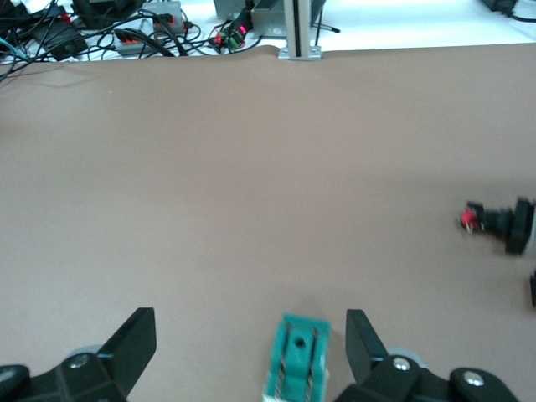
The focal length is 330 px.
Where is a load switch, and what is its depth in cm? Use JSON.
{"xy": [297, 356], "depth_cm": 24.4}
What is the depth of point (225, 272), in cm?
34.9
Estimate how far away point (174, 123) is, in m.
0.529
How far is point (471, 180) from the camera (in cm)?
38.5
